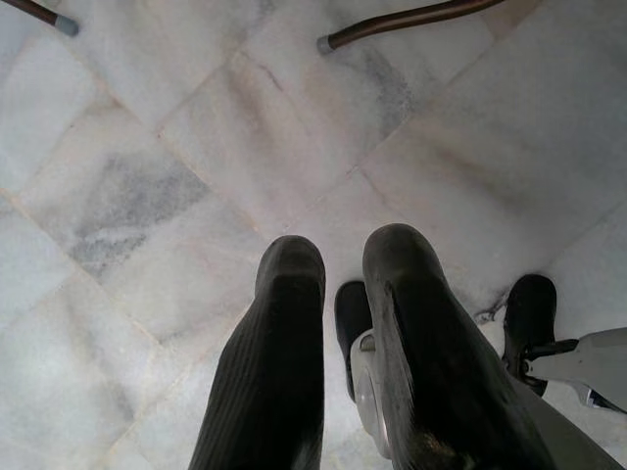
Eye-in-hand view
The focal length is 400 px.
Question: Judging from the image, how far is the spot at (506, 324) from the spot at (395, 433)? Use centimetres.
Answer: about 62.4 centimetres

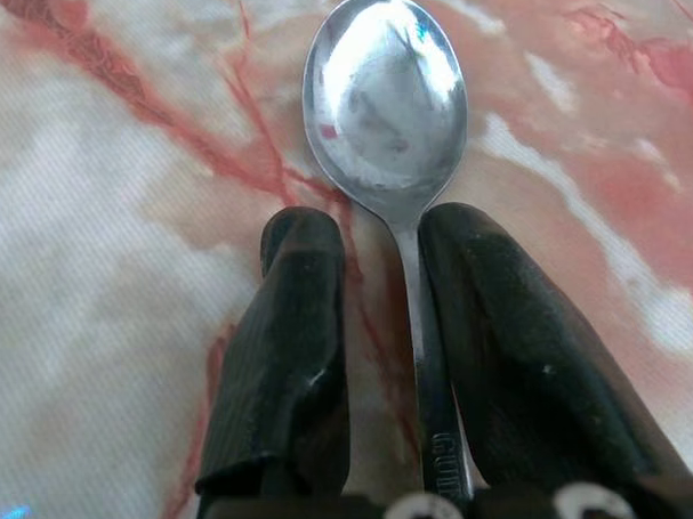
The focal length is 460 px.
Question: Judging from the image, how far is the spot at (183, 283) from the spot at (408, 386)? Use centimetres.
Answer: about 5.1 centimetres

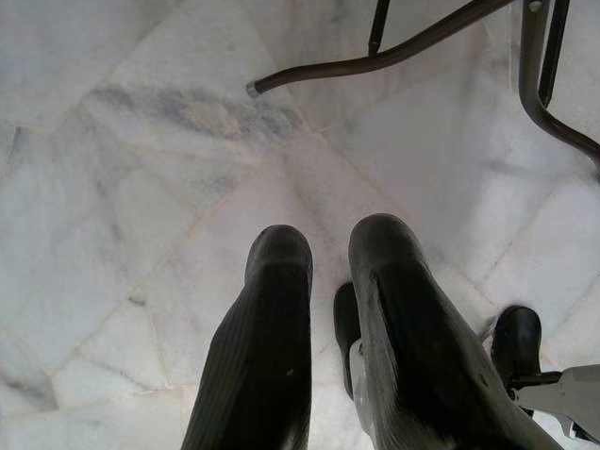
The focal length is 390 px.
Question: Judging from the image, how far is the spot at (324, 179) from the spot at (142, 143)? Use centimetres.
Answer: about 32.7 centimetres

